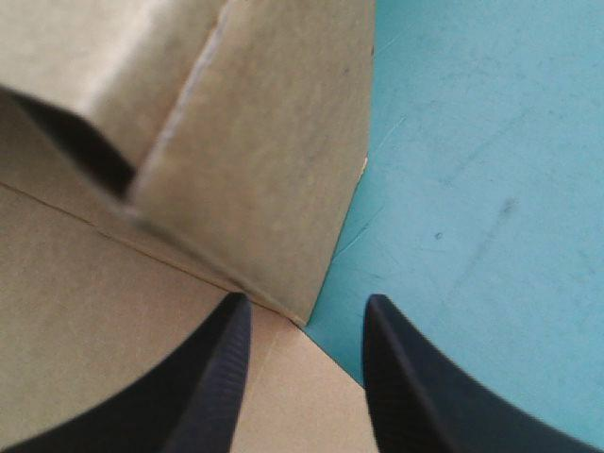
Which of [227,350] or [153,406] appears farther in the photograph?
[227,350]

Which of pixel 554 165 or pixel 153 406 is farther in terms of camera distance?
pixel 554 165

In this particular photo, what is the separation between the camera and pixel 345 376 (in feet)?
0.71

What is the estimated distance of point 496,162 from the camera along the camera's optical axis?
0.788 ft

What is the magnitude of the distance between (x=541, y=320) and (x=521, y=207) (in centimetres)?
5.4

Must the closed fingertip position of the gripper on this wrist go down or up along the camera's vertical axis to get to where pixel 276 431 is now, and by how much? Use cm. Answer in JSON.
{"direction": "down", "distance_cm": 7.1}

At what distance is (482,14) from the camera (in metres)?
0.27

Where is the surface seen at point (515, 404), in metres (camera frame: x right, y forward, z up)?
(0.095, 0.208, -0.088)

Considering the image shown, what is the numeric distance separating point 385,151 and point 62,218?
0.17m

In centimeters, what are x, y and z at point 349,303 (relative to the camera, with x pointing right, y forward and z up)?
(2.4, 22.8, -4.8)

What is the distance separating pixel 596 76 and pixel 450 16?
0.08 meters

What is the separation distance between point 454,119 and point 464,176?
0.03 meters

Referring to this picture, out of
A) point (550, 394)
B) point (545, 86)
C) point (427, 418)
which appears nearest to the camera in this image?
point (427, 418)

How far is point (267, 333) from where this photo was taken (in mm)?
224

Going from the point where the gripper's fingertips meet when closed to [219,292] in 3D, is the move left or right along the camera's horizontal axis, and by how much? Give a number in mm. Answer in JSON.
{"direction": "left", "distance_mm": 41}

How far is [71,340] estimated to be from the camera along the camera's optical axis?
0.23 meters

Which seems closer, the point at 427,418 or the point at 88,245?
the point at 427,418

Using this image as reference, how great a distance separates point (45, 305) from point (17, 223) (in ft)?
0.16

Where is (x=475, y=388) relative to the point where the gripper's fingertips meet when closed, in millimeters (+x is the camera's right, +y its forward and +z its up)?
(28, -44, 2)

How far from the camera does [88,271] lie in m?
0.23

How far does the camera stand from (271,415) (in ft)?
0.70

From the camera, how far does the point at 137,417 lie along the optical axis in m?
0.07

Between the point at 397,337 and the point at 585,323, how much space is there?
0.16 meters

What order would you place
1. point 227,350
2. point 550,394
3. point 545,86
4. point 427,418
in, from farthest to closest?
point 545,86 → point 550,394 → point 227,350 → point 427,418

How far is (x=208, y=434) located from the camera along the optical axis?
0.250 ft

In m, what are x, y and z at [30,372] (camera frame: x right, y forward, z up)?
(-0.128, 0.223, -0.080)

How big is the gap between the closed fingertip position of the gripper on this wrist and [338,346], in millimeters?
106
